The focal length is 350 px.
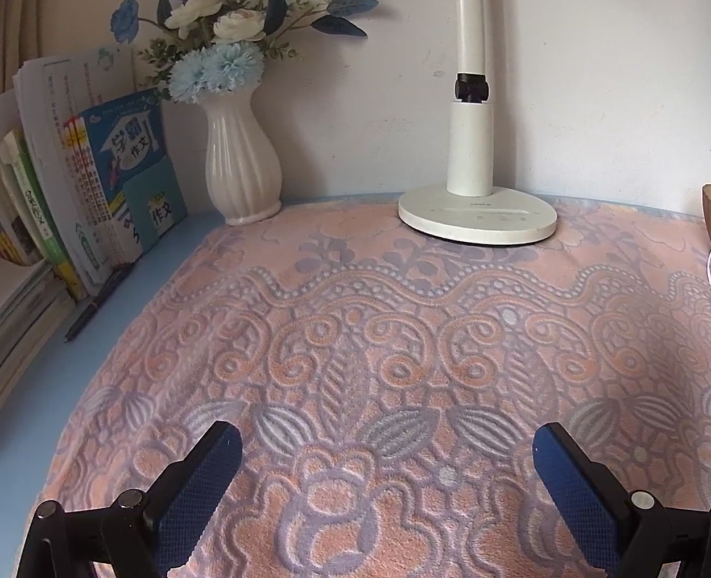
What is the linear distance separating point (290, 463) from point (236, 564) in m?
0.05

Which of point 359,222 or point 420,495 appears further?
point 359,222

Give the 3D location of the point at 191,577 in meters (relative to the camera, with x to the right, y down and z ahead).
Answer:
(-0.071, 0.114, 0.095)

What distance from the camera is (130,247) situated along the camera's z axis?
1.228ft

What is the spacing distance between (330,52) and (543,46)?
247mm

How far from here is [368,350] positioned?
0.20 meters

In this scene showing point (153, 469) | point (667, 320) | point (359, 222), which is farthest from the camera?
point (359, 222)

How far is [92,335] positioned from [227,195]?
0.21 metres

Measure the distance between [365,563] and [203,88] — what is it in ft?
1.28

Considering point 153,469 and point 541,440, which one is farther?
point 153,469

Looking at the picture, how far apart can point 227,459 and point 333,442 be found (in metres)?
0.07

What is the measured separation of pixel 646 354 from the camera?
158 mm

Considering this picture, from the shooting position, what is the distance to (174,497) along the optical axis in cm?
6.3

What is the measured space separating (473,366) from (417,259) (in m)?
0.11

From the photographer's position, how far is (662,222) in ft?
0.96

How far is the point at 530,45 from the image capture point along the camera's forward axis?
0.964 ft

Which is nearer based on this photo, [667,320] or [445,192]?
[667,320]

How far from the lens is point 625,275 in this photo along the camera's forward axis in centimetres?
22.3

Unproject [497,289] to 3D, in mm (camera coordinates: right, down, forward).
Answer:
(97, -1, 226)

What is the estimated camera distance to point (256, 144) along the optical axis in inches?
14.20

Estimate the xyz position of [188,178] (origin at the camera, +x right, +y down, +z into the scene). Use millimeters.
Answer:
(-248, -167, 460)

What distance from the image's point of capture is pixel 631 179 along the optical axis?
1.150 ft

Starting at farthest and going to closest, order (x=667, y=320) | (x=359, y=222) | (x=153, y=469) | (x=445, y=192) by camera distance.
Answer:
1. (x=445, y=192)
2. (x=359, y=222)
3. (x=667, y=320)
4. (x=153, y=469)
